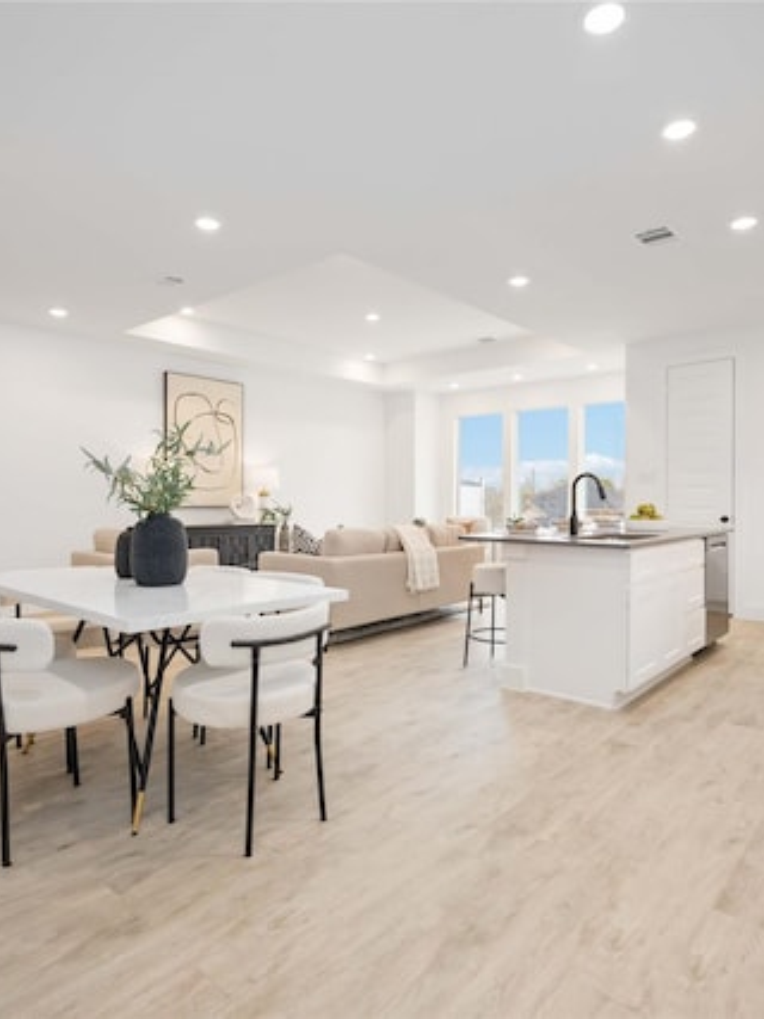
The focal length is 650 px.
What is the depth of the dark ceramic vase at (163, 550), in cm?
272.1
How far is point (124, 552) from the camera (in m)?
2.889
